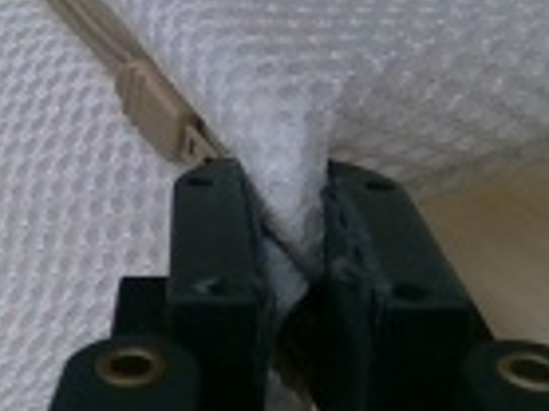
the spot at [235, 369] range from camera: 3in
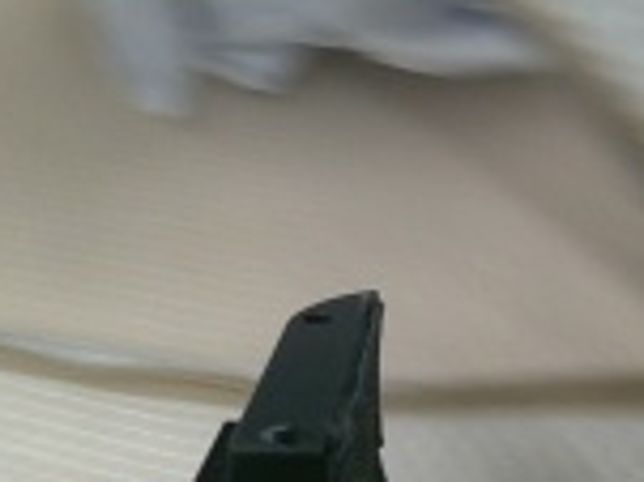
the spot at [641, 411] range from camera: 6in
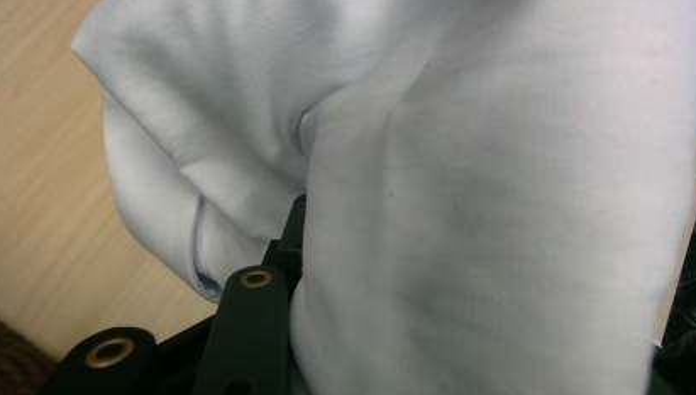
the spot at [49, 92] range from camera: 11in
